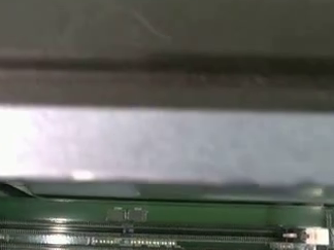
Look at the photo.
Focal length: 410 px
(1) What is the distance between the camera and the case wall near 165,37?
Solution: 37 mm
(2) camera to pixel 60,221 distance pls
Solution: 181 mm
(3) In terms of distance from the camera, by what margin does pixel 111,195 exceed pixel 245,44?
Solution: 146 mm
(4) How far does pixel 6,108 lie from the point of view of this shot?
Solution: 37 mm
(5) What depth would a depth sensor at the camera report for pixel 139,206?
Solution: 183 mm
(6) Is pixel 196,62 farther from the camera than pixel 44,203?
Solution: no
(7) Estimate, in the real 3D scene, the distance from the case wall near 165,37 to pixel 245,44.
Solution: 7 mm
